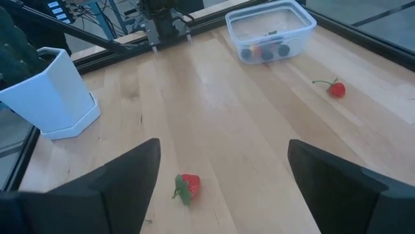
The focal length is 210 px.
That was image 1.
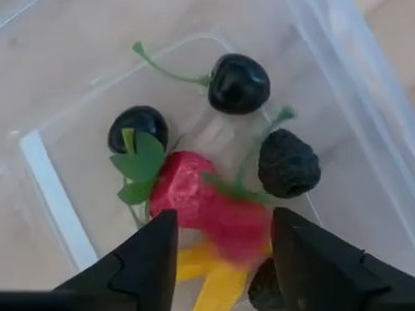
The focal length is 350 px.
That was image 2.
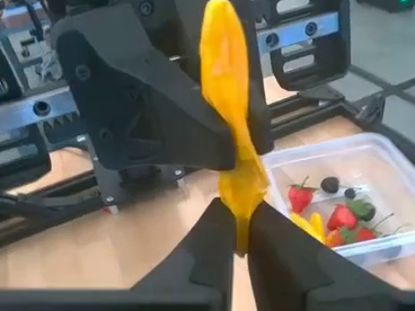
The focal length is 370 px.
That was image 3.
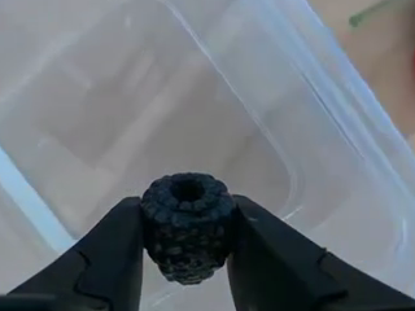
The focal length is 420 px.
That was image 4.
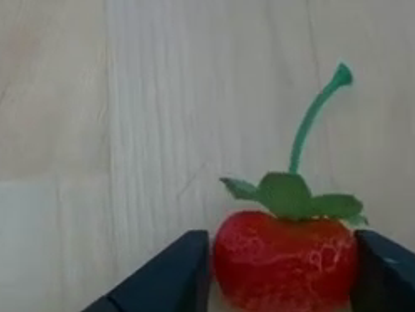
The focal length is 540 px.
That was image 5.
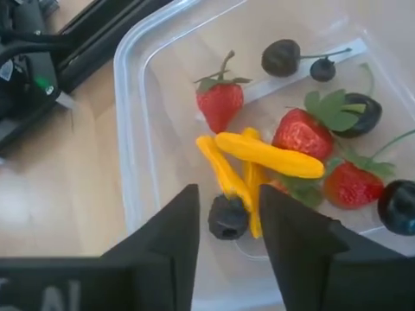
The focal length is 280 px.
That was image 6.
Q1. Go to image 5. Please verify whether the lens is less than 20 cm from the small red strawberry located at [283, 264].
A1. Yes

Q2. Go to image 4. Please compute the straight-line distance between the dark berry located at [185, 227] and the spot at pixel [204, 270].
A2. About 1.3 cm

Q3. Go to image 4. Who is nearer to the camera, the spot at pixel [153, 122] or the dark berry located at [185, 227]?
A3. The dark berry located at [185, 227]

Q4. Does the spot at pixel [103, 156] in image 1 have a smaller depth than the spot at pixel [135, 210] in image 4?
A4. No

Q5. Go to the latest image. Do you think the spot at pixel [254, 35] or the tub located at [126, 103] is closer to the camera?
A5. The tub located at [126, 103]

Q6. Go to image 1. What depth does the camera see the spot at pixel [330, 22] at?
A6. About 50.4 cm

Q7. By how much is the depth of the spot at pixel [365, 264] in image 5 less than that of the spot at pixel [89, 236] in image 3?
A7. 41.7 cm

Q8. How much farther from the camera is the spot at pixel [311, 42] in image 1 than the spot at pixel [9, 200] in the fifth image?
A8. 37.0 cm

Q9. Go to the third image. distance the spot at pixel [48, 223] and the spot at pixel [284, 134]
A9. About 39.8 cm

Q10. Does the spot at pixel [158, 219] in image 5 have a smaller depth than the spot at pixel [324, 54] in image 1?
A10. Yes

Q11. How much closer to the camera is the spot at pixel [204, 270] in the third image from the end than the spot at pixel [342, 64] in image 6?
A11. 8.7 cm

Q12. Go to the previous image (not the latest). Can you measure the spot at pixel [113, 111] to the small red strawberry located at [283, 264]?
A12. About 5.2 cm

